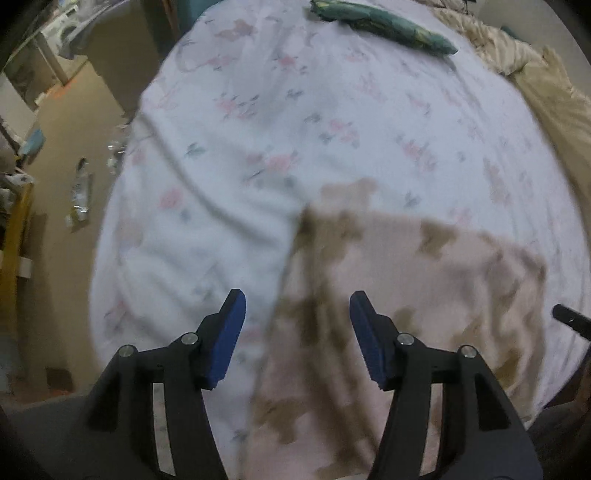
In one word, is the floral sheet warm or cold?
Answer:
I can't tell, since a photo doesn't show temperature.
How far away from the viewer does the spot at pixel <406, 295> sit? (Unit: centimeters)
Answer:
~15 centimetres.
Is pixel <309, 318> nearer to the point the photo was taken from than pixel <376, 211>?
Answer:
Yes.
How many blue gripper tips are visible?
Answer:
There are two blue gripper tips.
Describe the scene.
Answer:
Two black gripper fingers with blue tips are held over a white sheet with a faded floral print. A beige and brown patterned cloth lies on the sheet, and a rolled green item sits near the far edge. A tan floor with a few scattered items is visible on the left.
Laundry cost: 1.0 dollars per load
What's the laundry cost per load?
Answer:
The laundry cost is 1.0 dollars per load.
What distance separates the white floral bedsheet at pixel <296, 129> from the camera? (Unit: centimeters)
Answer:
~19 centimetres.
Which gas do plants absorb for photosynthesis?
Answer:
Carbon dioxide
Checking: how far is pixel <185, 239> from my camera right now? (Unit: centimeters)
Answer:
~15 centimetres.
